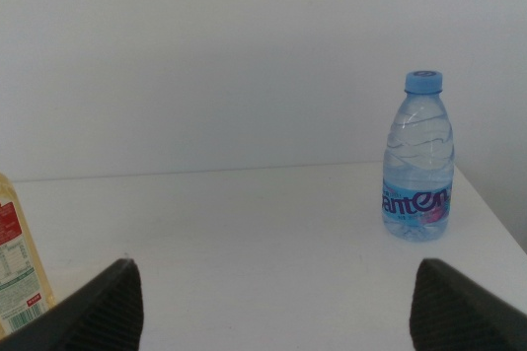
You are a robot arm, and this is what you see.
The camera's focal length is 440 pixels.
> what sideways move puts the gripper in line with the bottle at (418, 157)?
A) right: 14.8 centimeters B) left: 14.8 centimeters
A
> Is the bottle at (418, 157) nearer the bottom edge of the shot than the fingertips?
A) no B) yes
A
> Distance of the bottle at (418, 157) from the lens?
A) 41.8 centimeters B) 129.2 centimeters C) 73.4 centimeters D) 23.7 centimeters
A
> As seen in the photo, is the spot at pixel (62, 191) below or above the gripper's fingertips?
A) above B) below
A
